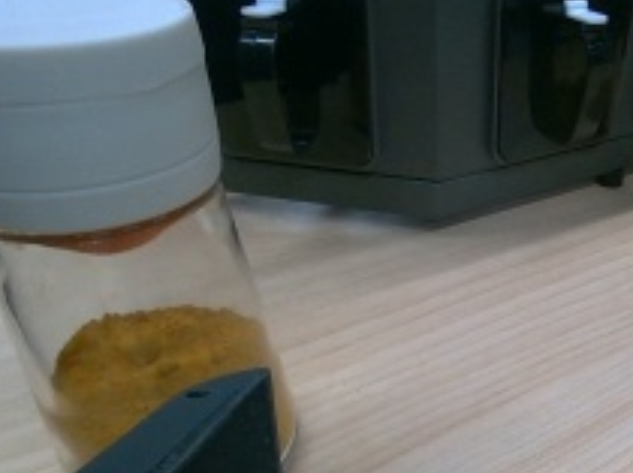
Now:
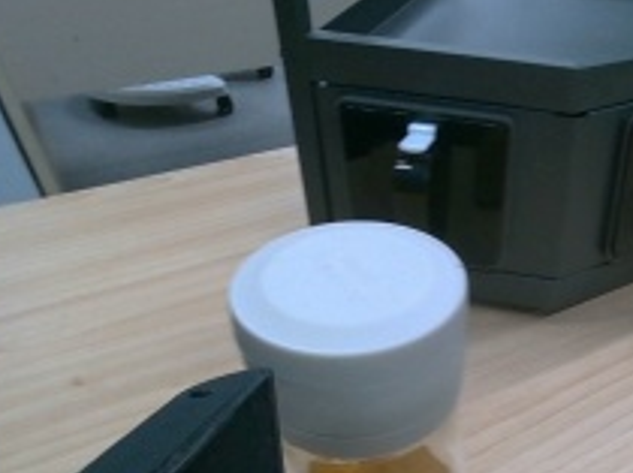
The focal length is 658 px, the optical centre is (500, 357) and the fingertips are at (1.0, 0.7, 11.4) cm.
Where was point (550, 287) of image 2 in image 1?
[431, 192]
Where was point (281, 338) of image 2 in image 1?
out of view
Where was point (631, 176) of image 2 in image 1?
[511, 57]
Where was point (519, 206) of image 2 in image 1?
[386, 90]
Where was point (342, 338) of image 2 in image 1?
[27, 35]
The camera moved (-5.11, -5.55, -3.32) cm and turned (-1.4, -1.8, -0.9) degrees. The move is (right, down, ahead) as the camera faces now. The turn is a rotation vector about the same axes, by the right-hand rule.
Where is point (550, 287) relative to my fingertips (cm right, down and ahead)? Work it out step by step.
In image 1: (431, 192)
Lens distortion: small
Without the rotation = (431, 192) rotated by (1.4, 1.8, 0.9) degrees = (454, 174)
Parallax in y = 174 - 287 = -113 px
Pixels from centre = 174 - 357 = -183 px
Depth = (focal length · move down - pixels from centre · move ahead) / parallax = (658 · (-5.55) - (-183) · (-3.32)) / (-113) = (-3651.9 - 607.56) / (-113) = -4259.46 / (-113) = 37.7 cm
Right of the camera = (x - centre x) · depth / focal length = (550 - 500) · 37.7 / 658 = 2.9 cm
Down from the camera = (y - centre y) · depth / focal length = (287 - 357) · 37.7 / 658 = -4.0 cm
From the fingertips = (right, down, depth) - fingertips = (2.9, -4.0, 37.7) - (1.0, 0.7, 11.4) = (1.9, -4.7, 26.3) cm
Between the fingers? no
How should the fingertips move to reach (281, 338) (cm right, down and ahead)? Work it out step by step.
In image 1: out of view, so can't triangulate
Depth by eye ≈ 15.1 cm
Right of the camera = (x - centre x) · depth / focal length = (281 - 500) · 15.1 / 658 = -5.0 cm
Down from the camera = (y - centre y) · depth / focal length = (338 - 357) · 15.1 / 658 = -0.4 cm
From the fingertips = (right, down, depth) - fingertips = (-5.0, -0.4, 15.1) - (1.0, 0.7, 11.4) = (-6.0, -1.1, 3.7) cm
Between the fingers? no
